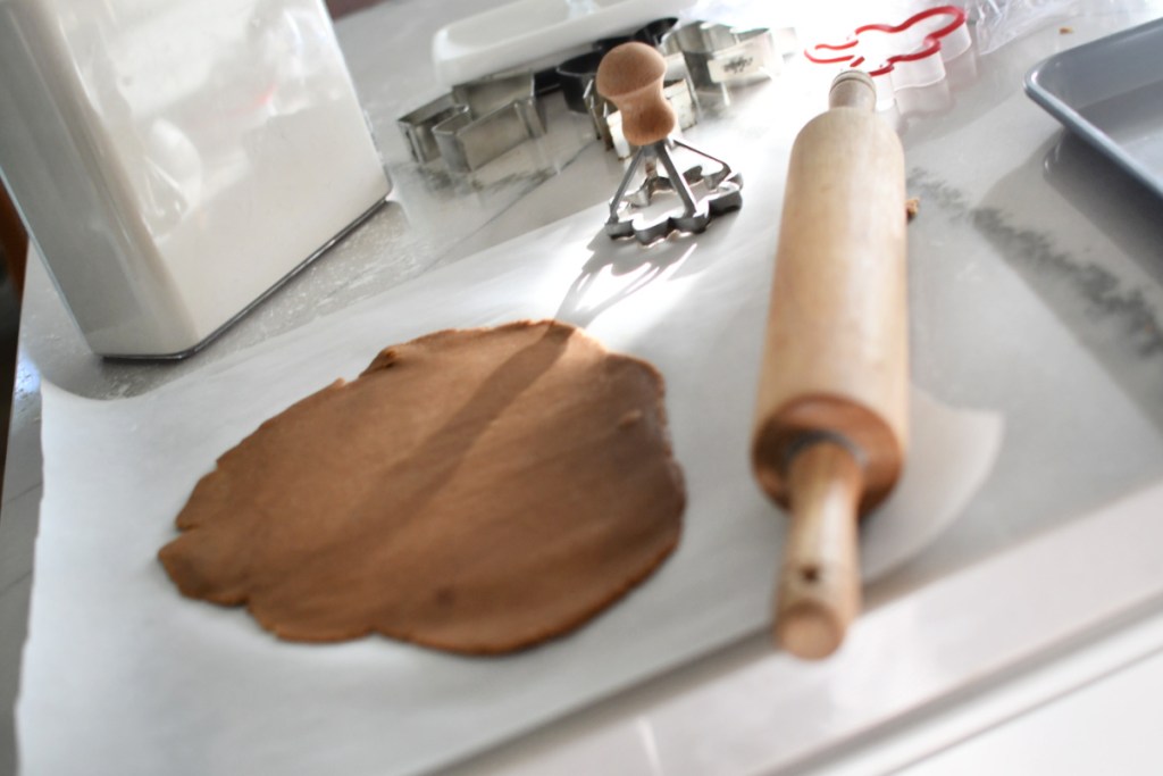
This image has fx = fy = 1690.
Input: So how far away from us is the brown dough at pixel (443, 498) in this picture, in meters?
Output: 0.843m
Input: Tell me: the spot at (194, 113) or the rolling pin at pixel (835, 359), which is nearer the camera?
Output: the rolling pin at pixel (835, 359)
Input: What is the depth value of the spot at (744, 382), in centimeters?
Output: 87.2cm
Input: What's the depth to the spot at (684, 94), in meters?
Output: 1.165m
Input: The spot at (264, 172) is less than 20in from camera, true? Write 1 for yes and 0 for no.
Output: 0
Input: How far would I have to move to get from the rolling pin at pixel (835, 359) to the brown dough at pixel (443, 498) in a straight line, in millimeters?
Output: 221mm
